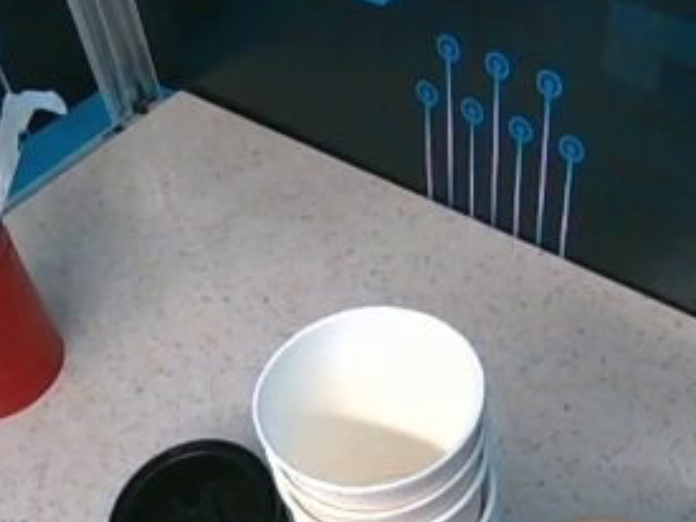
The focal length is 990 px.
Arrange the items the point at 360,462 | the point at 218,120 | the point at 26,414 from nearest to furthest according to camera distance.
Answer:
the point at 360,462, the point at 26,414, the point at 218,120

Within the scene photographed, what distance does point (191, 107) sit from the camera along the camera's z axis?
0.846 meters

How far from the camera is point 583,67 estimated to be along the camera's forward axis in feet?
1.884

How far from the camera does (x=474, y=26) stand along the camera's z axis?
61.2cm

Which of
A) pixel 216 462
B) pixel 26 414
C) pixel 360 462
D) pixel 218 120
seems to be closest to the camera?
pixel 360 462

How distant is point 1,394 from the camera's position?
0.609m

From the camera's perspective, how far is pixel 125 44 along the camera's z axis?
86.7 cm

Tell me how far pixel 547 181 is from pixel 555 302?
77 mm

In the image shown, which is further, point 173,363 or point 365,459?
point 173,363

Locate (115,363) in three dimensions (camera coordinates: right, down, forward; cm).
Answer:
(-15.2, 6.7, 64.4)

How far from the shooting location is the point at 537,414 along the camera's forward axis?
0.575 metres

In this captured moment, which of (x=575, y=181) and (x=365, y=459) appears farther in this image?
(x=575, y=181)

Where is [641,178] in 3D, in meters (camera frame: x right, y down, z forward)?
(0.171, -0.047, 0.588)

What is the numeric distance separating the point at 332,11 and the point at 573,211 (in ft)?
0.690

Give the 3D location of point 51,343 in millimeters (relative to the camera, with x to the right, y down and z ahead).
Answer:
(-190, 53, 634)

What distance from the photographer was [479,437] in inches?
14.23

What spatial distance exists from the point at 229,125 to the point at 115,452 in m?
0.324

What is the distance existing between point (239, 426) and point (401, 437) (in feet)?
0.682

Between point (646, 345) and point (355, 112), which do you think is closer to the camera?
point (646, 345)

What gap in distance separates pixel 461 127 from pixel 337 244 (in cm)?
11.7

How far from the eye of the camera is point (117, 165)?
79.9cm

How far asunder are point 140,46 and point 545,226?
0.404m

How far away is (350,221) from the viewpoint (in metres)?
0.718
